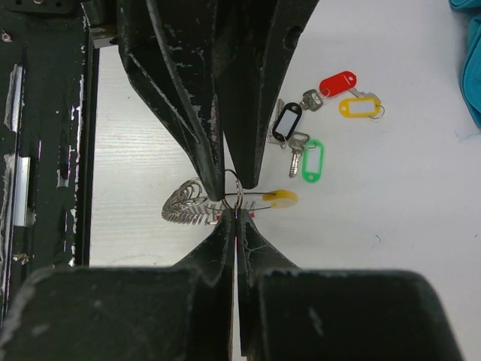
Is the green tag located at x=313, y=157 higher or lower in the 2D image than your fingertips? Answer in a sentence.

The green tag located at x=313, y=157 is higher in the 2D image.

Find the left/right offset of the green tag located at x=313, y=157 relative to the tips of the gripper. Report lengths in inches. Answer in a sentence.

To line the gripper up with the green tag located at x=313, y=157, it needs to move 3.3 in right.

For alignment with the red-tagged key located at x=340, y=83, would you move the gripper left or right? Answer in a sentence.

Relative to the end effector, the red-tagged key located at x=340, y=83 falls on the right.

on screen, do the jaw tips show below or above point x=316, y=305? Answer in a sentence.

The jaw tips appear above point x=316, y=305 in the camera image.

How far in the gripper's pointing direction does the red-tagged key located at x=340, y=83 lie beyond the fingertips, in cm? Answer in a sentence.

The red-tagged key located at x=340, y=83 lies ahead of the gripper tips, along the gripper axis, by 21.9 cm.

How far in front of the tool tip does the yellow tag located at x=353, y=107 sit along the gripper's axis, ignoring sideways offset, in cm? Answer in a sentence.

The yellow tag located at x=353, y=107 lies ahead of the gripper tips, along the gripper axis, by 19.9 cm.

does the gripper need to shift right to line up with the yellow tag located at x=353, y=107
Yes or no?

yes

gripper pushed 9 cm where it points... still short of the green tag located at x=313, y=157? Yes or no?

yes

